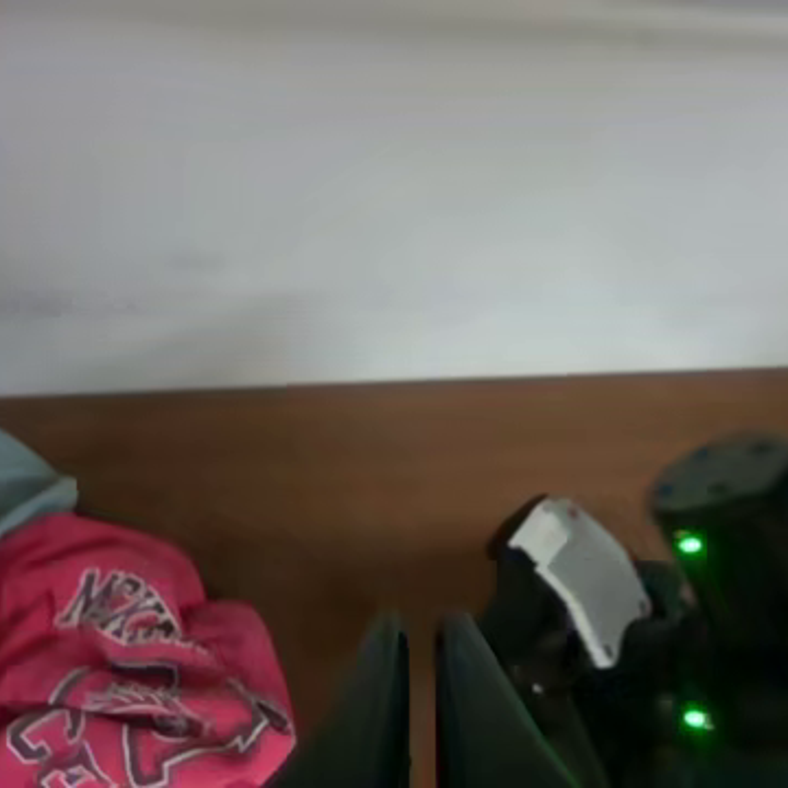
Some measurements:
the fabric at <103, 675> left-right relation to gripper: left
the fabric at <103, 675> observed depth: 45.6 centimeters
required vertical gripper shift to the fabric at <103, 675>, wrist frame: down by 29.1 centimeters
